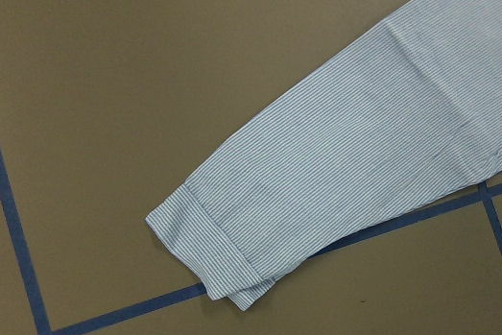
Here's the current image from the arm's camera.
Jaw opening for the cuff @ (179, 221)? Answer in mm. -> About 41 millimetres across.
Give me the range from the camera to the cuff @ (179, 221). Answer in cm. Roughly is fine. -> Depth: 37 centimetres.
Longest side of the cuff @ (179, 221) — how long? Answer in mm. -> Estimated 98 millimetres.
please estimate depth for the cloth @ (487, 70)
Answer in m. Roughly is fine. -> Around 0.44 metres.
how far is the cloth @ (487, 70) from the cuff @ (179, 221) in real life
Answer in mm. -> Roughly 325 millimetres in a straight line.
